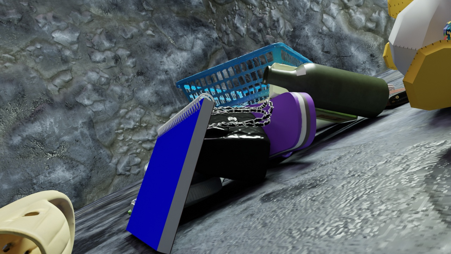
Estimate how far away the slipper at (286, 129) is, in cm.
56.5
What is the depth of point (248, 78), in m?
0.767
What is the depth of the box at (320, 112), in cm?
62.0
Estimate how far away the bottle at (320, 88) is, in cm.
54.5
